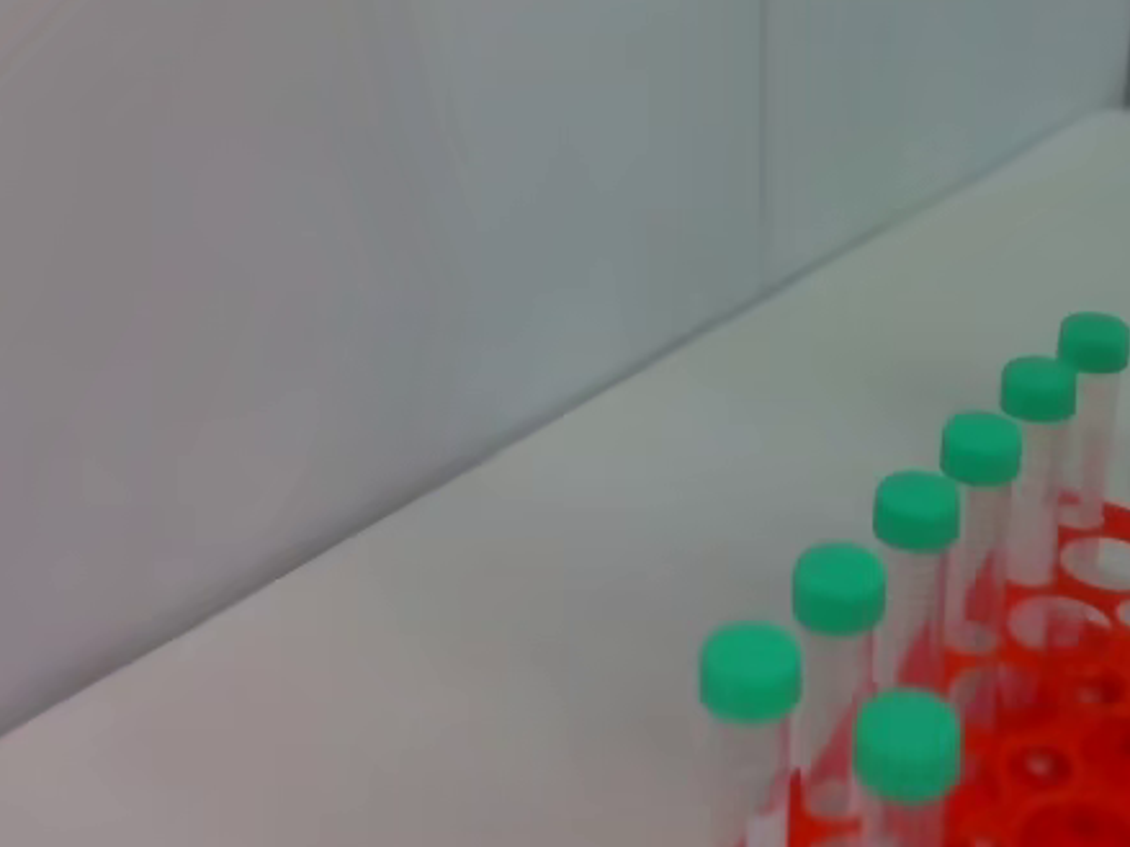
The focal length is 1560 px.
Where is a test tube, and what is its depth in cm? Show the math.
Pixel: (750, 660)
Endpoints: (706, 745), (788, 745)
Apparent size = 788 - 706 = 82 px
Real size ≈ 1.7 cm
Distance from the camera = focal length × real size / apparent size = 1560 × 1.7 / 82 = 32.3 cm
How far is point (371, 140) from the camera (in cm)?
51.7
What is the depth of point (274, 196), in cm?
49.3
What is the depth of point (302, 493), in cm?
53.6
